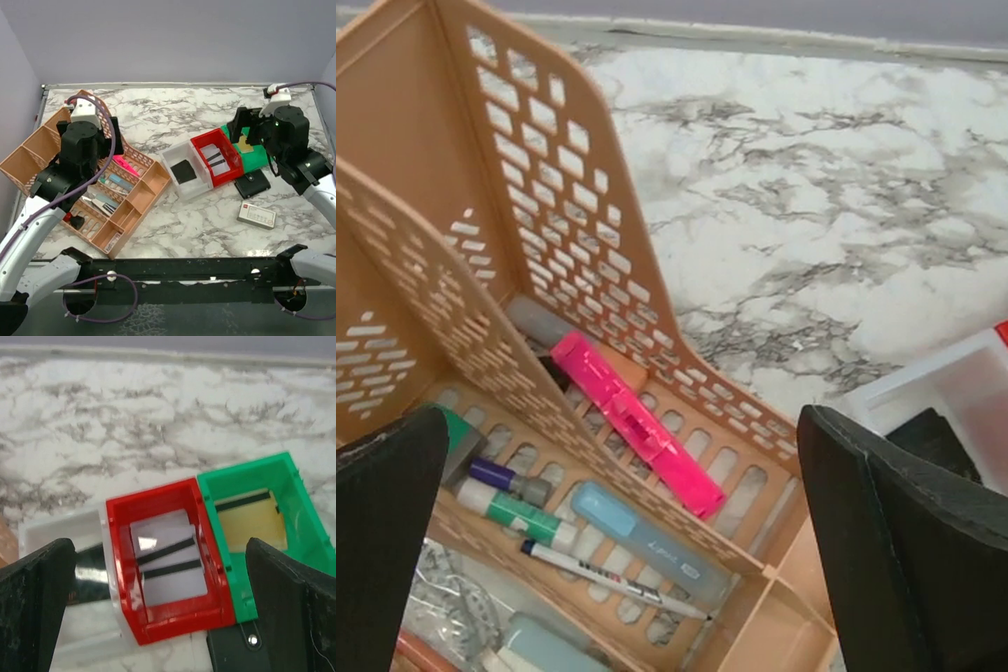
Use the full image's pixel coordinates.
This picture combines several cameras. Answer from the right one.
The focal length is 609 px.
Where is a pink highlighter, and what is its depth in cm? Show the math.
Pixel: (636, 422)
Endpoints: (561, 338), (715, 512)
Size in pixels = √((715 − 561)² + (512 − 338)²) = 232 px
Actual size ≈ 16.0 cm
Depth = focal length × actual size ÷ size in pixels = 609 × 16.0 ÷ 232 = 42.0 cm
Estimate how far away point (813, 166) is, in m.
0.54
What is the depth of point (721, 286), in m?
0.49
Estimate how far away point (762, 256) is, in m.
0.50
